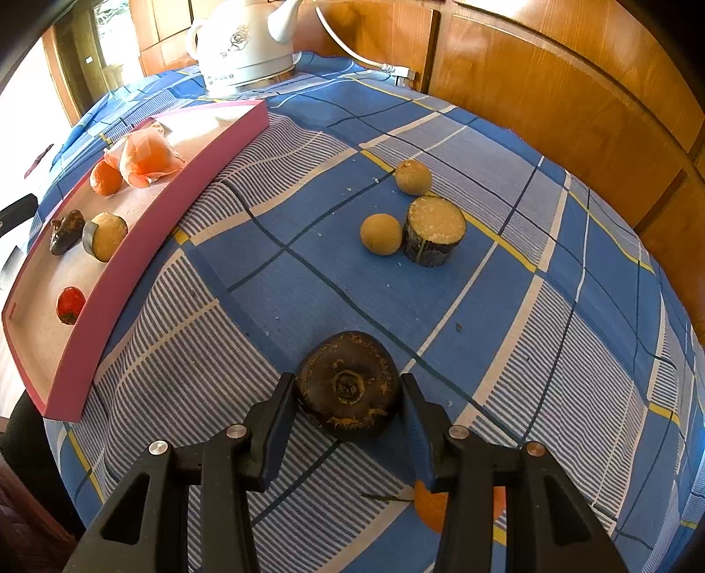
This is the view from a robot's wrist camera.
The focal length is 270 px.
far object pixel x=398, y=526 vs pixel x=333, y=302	pixel x=333, y=302
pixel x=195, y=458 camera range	6.5 cm
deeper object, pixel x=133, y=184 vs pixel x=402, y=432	pixel x=133, y=184
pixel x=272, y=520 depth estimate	9.0 cm
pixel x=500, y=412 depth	11.6 cm
